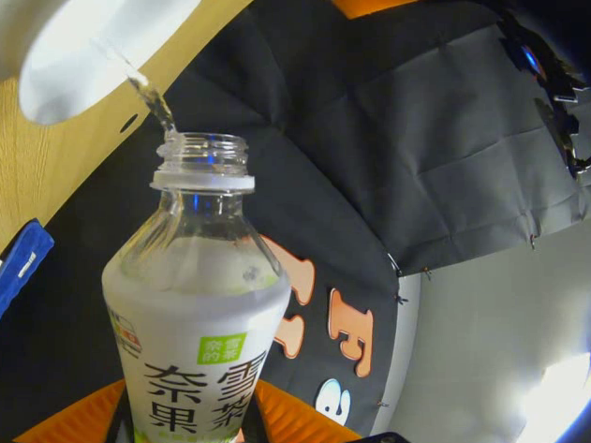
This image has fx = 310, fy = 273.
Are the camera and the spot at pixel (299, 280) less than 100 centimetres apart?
Yes

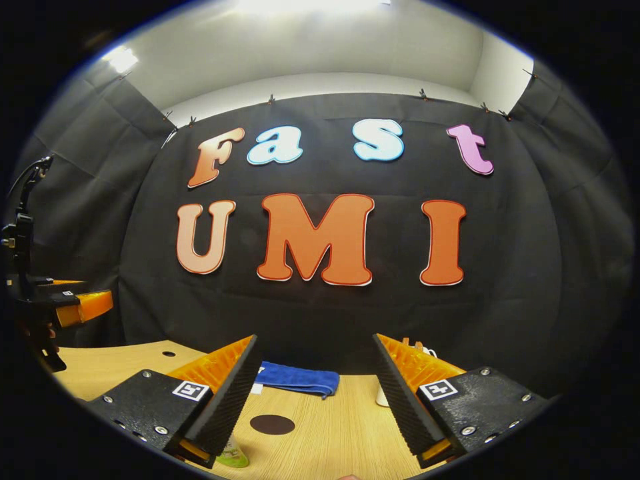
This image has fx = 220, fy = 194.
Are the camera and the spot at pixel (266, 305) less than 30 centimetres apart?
No

